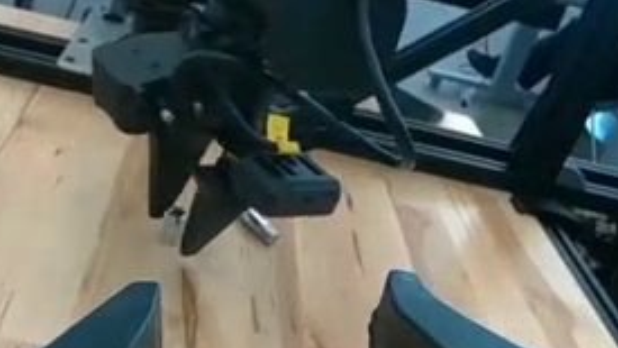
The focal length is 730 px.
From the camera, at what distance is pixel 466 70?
3806mm

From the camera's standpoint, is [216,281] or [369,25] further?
[216,281]

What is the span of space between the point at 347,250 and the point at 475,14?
240 millimetres

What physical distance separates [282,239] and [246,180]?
0.151 meters

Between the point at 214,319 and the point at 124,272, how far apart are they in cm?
6.3

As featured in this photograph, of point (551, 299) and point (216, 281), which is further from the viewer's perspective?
point (551, 299)

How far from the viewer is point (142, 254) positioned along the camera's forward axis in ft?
1.482

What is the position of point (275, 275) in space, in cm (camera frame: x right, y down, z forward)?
(-2.3, 6.6, 47.9)

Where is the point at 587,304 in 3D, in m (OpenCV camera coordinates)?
(0.203, 0.097, 0.568)

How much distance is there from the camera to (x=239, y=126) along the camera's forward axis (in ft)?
1.271

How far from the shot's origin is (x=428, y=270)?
541mm

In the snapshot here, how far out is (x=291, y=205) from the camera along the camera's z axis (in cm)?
37.3

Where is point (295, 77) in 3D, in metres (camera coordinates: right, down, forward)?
(-0.007, -0.042, 0.325)

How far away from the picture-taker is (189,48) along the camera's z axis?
38.9cm

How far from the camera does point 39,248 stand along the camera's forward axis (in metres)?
0.426

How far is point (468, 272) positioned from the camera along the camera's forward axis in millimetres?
556

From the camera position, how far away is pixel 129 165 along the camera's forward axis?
54.7cm

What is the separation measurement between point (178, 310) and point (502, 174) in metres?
0.393

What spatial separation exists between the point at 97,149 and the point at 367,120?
0.279 m

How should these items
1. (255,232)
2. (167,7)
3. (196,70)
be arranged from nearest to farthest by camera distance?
(196,70) < (255,232) < (167,7)

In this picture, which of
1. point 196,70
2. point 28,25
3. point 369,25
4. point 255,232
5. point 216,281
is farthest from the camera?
point 28,25

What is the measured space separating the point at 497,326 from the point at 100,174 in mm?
296

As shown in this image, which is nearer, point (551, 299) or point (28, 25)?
point (551, 299)
